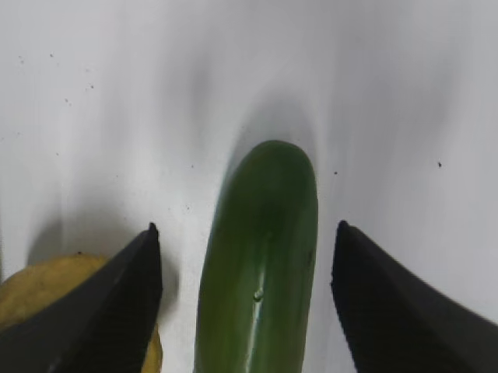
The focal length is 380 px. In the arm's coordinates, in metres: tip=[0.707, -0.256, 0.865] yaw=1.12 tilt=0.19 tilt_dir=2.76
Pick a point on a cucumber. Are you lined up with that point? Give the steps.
Cucumber: pixel (260, 263)
Spot straight below the gripper: (246, 231)
Gap right in the image ≈ 0.004 m
Gap up in the image ≈ -0.011 m
Image right, in the arm's axes = (cos(yaw), sin(yaw)) = (cos(1.12), sin(1.12)) = (0.436, 0.900)
Image up, in the arm's axes = (-sin(yaw), cos(yaw)) = (-0.900, 0.436)
Move = gap right * image right + gap up * image up = 0.004 * (0.436, 0.900) + (-0.011) * (-0.900, 0.436) = (0.012, -0.001) m
Target = tip + move = (0.707, -0.256) + (0.012, -0.001) = (0.719, -0.257) m
Distance to move = sqrt(0.012^2 + (-0.001)^2) = 0.012 m
Lined up (within 0.02 m)? 0.012 < 0.02, so yes
